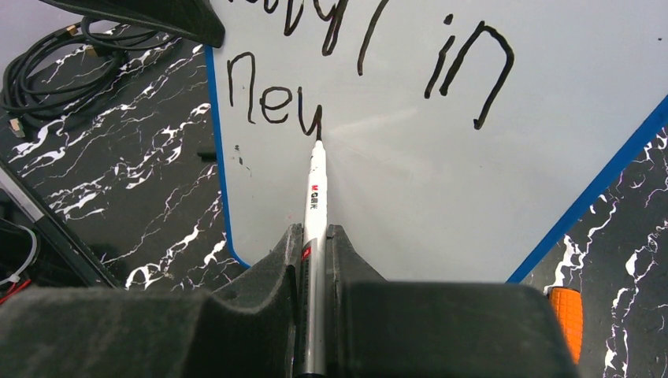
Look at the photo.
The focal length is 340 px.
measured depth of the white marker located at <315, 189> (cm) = 16.0
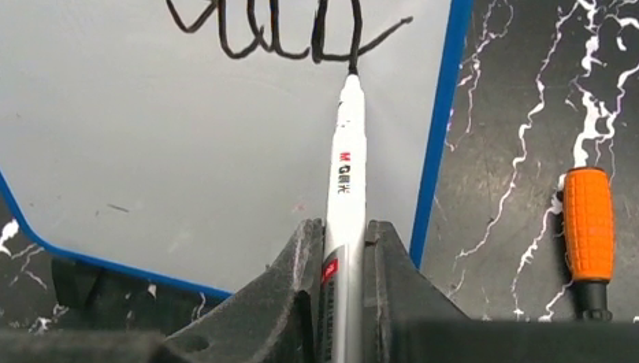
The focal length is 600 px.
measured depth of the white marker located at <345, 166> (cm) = 15.7
